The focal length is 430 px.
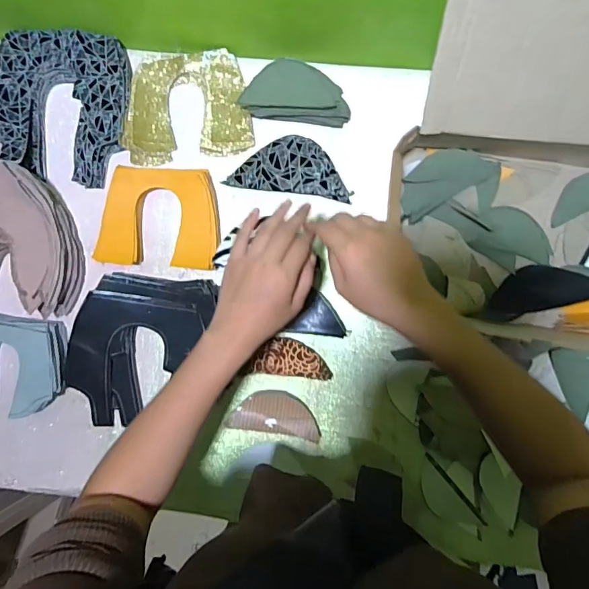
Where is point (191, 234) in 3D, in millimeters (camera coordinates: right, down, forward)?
(-132, -77, 550)

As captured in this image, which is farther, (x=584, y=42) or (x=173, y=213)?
(x=173, y=213)

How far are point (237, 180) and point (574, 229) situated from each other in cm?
42.2

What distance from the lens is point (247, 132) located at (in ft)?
1.848

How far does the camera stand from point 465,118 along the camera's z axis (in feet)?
1.399

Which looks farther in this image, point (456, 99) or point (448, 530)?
point (448, 530)

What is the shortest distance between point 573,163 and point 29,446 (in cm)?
80.0

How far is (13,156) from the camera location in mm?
538

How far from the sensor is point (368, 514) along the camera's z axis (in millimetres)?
340

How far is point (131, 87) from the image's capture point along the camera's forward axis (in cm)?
56.4

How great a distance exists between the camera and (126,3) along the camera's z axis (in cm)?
50.6

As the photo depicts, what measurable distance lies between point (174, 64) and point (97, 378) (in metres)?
0.421

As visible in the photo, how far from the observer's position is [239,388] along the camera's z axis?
570 millimetres

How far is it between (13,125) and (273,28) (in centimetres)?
35.5

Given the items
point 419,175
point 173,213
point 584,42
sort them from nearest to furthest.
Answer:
point 584,42 < point 419,175 < point 173,213

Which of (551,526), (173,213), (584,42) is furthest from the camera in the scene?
(173,213)

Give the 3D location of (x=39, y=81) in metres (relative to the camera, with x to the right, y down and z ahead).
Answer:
(-0.337, -0.282, 0.570)

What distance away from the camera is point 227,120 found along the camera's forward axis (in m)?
0.563

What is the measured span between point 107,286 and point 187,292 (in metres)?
0.101

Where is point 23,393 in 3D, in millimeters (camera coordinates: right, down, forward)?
(-340, 124, 540)

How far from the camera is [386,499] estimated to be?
0.354 m

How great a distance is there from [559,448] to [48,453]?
1.960 feet

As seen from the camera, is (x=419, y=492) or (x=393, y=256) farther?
(x=419, y=492)
